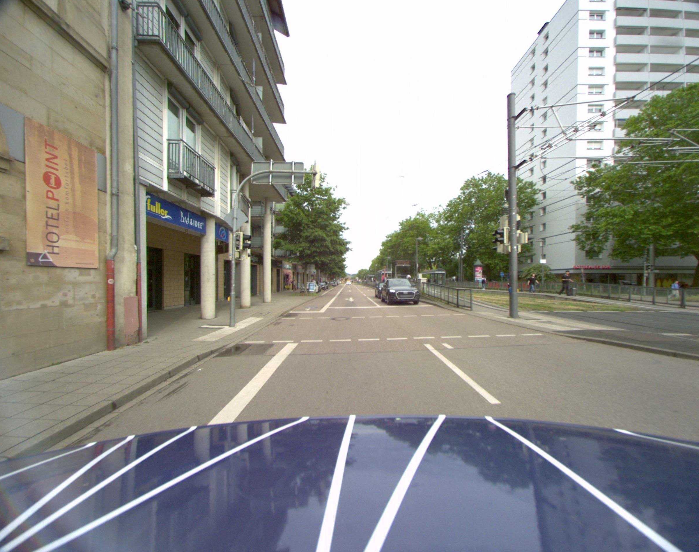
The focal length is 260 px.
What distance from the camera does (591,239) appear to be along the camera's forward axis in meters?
34.9

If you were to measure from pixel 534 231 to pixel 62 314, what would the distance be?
59926mm

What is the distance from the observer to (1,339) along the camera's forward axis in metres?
3.72

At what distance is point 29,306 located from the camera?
160 inches

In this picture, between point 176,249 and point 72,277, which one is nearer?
point 72,277

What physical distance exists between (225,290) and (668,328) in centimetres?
2296

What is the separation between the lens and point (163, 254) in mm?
12948

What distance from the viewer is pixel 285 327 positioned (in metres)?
9.29

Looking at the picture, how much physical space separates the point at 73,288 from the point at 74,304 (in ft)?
0.92

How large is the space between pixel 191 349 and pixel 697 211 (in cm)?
4018

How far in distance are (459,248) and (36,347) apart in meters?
62.9

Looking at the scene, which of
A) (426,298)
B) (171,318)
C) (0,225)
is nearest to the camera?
(0,225)

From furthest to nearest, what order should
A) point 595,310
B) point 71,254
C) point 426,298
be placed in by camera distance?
point 426,298 → point 595,310 → point 71,254

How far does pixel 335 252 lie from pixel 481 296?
47.3 feet

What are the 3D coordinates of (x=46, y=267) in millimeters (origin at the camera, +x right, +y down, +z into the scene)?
(-4811, -132, 4281)

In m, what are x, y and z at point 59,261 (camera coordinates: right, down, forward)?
(-4.83, -0.24, 4.49)

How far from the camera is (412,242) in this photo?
61.5 meters

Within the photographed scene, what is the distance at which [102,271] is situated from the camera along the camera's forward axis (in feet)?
17.1

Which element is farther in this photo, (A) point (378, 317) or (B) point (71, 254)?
(A) point (378, 317)

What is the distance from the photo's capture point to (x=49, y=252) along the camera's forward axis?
433cm

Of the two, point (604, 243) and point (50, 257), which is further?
point (604, 243)

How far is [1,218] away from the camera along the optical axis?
12.4 ft

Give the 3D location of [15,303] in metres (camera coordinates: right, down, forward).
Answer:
(-4.85, 0.40, 3.90)
